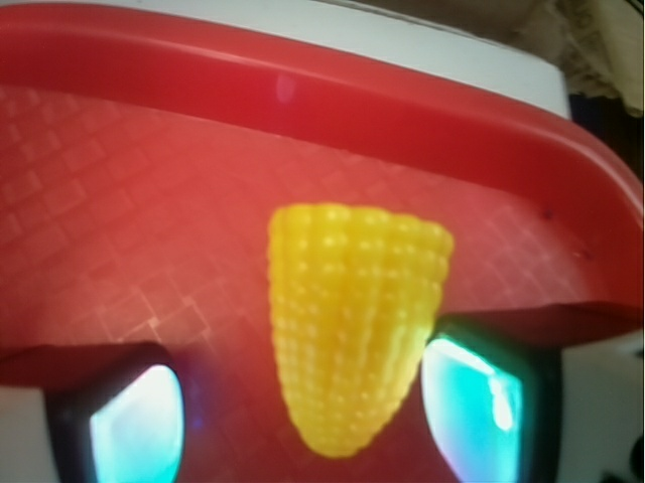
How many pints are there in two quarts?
There are four pints in two quarts.
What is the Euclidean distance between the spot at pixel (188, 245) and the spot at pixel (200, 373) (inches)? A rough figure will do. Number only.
1
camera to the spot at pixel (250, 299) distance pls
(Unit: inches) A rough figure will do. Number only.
3
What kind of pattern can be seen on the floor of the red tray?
It has a woven-looking pattern of small rectangles, like basketwork.
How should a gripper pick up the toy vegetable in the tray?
Close the jaws gently on its two opposite sides and lift it straight up.
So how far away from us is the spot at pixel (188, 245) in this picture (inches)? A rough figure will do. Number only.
3
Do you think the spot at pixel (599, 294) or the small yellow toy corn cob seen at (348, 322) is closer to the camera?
small yellow toy corn cob seen at (348, 322)
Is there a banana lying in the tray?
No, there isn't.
